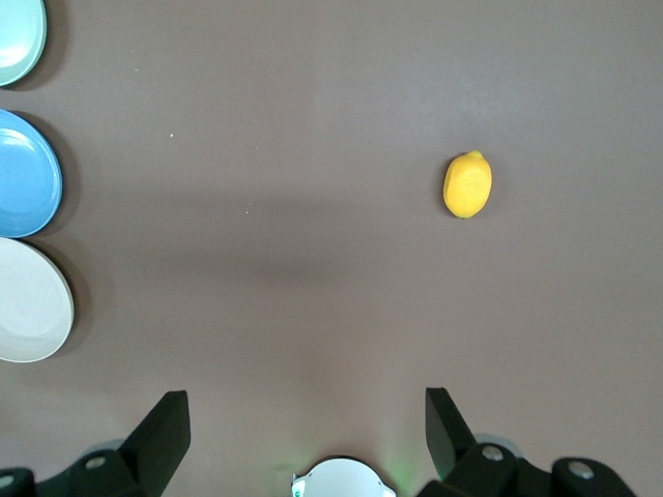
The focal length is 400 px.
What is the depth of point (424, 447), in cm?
69.8
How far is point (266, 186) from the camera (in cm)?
60.2
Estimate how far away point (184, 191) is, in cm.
61.5
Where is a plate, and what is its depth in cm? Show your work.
Location: (31, 175)
Endpoints: (31, 125), (31, 234)
Span in pixels = 234 − 125 = 109 px
Real span ≈ 16.8 cm
Depth = focal length × real span ÷ span in pixels = 400 × 16.8 ÷ 109 = 61.7 cm
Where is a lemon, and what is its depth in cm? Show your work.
Location: (468, 181)
Endpoints: (467, 153), (467, 217)
Span in pixels = 217 − 153 = 64 px
Real span ≈ 8.5 cm
Depth = focal length × real span ÷ span in pixels = 400 × 8.5 ÷ 64 = 53.1 cm
